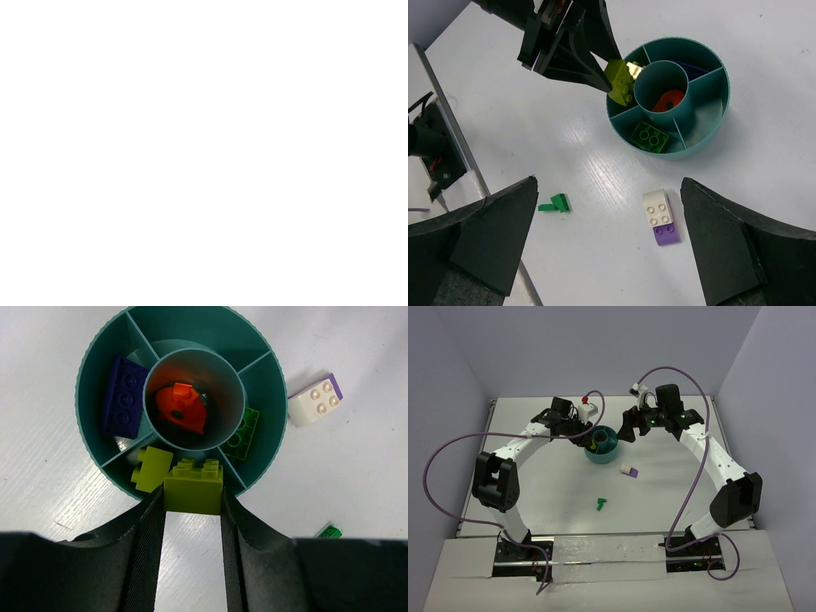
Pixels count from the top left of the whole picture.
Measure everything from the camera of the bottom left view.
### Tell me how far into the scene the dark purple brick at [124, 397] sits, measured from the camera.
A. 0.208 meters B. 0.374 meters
A. 0.208 meters

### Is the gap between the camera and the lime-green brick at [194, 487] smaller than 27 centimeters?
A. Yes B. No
A. Yes

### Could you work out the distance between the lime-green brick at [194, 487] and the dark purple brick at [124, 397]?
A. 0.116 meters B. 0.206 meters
A. 0.116 meters

